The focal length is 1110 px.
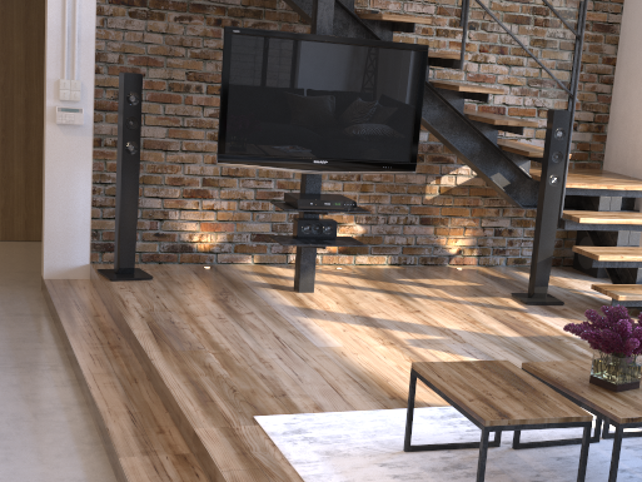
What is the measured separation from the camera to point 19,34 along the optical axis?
8.40 metres

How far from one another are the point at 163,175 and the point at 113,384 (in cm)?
233

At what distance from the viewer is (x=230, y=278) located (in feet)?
22.9

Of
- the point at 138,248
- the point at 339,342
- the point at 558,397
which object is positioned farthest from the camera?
the point at 138,248

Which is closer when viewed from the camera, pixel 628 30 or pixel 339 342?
pixel 339 342

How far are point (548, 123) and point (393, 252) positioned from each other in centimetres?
154

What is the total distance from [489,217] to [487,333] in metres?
2.03

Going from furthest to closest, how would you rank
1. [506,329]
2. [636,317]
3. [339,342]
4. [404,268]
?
[404,268], [636,317], [506,329], [339,342]

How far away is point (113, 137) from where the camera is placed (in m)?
7.00

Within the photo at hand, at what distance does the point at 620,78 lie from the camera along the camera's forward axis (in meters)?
7.96

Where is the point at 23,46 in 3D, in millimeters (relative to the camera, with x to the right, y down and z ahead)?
(-2159, -1406, 8427)

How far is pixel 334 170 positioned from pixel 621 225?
195 centimetres

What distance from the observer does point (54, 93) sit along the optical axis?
685 centimetres

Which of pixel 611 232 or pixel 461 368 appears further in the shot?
pixel 611 232

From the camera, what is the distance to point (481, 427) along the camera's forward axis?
352cm

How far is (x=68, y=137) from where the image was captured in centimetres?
693

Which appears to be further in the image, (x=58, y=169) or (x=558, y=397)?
(x=58, y=169)

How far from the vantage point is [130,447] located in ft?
14.2

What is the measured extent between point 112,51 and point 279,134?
1282mm

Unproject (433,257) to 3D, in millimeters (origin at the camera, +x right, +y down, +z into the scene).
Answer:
(800, 116, 7850)

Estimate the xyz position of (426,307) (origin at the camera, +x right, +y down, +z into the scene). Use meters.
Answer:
(0.62, 0.39, 6.56)

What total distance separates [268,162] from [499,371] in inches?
105

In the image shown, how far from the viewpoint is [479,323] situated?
6.26m
